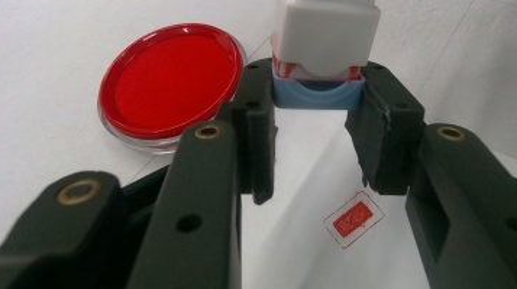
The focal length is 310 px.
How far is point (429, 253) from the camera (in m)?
0.071
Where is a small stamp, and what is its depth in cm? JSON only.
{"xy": [325, 32], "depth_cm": 9.0}
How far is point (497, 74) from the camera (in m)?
0.155
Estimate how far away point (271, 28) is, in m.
0.194
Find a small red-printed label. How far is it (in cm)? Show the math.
Location: (354, 218)
Edge pixels: (333, 235), (372, 202)
Size in the image = √((372 − 333)² + (235 − 202)²) = 51 px
True size ≈ 2.1 cm
Distance from the camera = focal length × true size ÷ size in the image = 310 × 2.1 ÷ 51 = 12.8 cm
